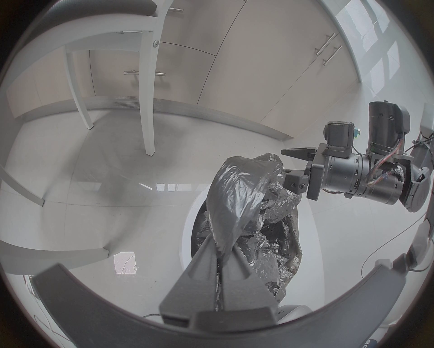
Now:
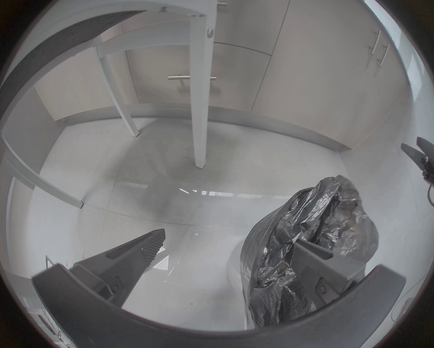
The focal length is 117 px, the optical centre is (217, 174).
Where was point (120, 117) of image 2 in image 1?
[76, 111]
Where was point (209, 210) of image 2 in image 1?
[159, 192]
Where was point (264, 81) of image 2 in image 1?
[208, 78]
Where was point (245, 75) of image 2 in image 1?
[191, 72]
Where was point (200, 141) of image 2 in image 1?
[147, 130]
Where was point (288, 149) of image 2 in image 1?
[233, 138]
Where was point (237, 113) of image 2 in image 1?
[186, 106]
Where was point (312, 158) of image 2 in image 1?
[255, 146]
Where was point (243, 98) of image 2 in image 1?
[189, 92]
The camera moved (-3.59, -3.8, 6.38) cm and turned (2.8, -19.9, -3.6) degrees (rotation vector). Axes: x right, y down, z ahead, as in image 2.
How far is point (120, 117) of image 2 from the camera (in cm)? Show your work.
In image 1: (76, 111)
Lens distortion: too large to triangulate
Estimated depth ≈ 48.3 cm
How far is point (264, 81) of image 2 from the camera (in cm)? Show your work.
In image 1: (208, 78)
Lens distortion: too large to triangulate
Estimated depth ≈ 31.2 cm
